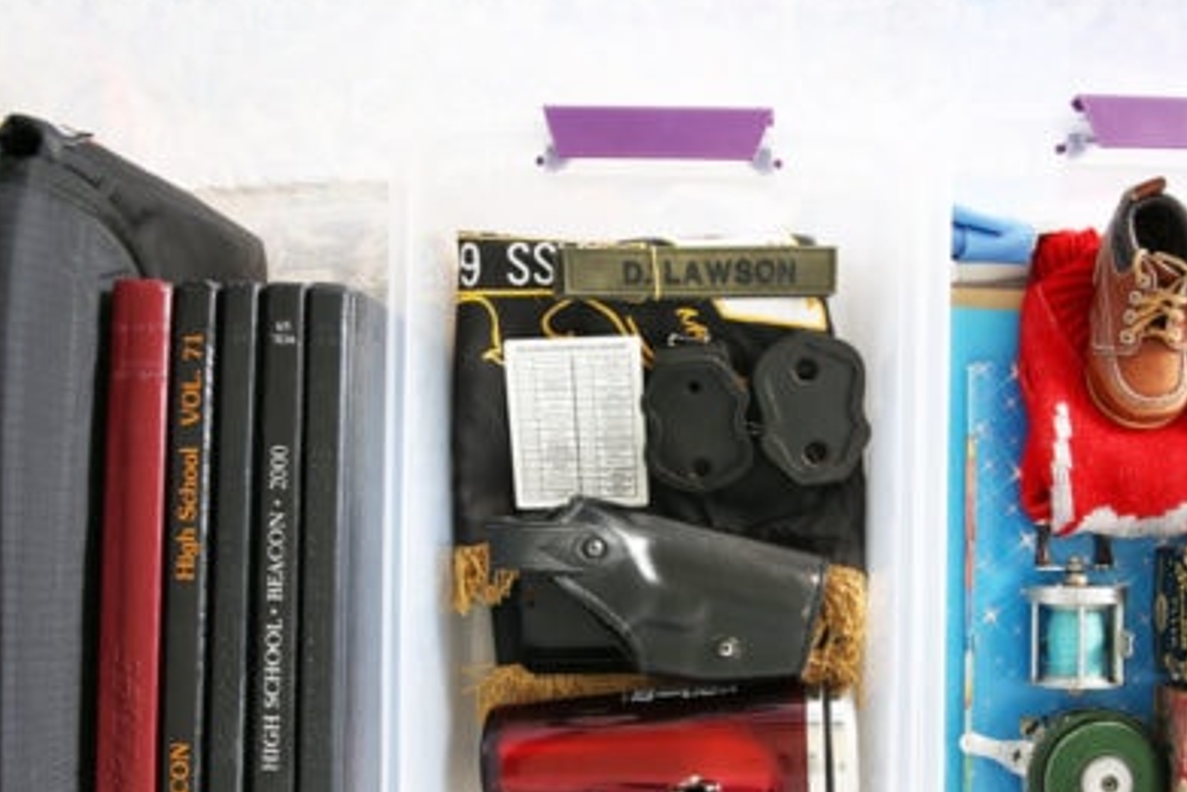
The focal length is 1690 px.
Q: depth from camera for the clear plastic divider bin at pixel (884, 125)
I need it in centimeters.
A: about 78.8 cm
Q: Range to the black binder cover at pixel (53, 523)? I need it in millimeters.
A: about 703 mm
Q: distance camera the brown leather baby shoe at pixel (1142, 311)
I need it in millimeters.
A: about 748 mm
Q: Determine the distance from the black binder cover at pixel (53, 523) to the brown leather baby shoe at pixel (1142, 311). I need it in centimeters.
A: about 47.6 cm
